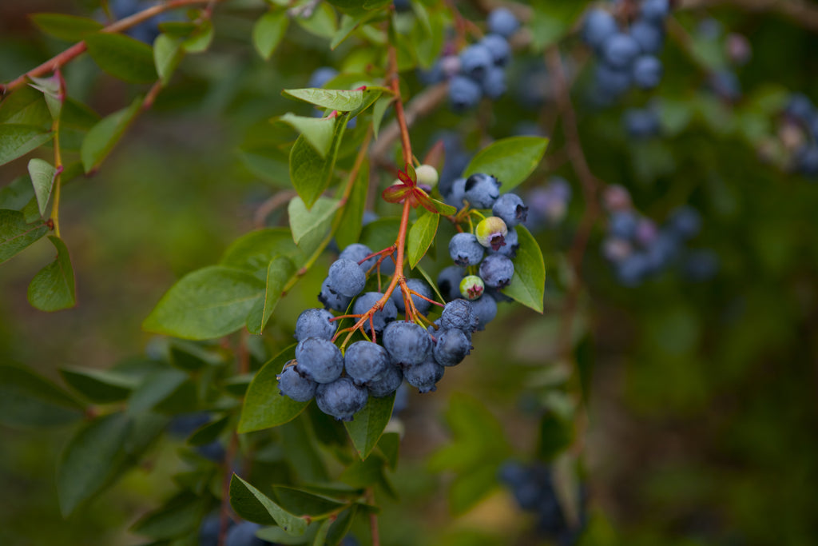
So how far away from us is the dark green leaf located at column 206, row 304 in this picture (inches)? -> The depth is 9.9 inches.
Can you tell how far the spot at column 207, row 316 is from the camera (inches)? -> Estimated at 9.8 inches.
How long would a straight line from the blueberry located at column 341, row 399 to the dark green leaf located at column 206, row 304 be (inches)? -> Around 2.6 inches, point to point.
Looking at this photo, what's the depth of the blueberry located at column 341, row 399 (inches)? -> Approximately 8.3 inches.
For this image, determine the depth of the spot at column 418, row 57. Answer in inches. -> About 11.2 inches from the camera.
How far does the spot at column 105, row 436 lie from the point of view of this shot (inches)? -> Roughly 11.9 inches.
In this picture, how far from the camera is the spot at column 458, row 313 (inches)? -> Around 8.2 inches.
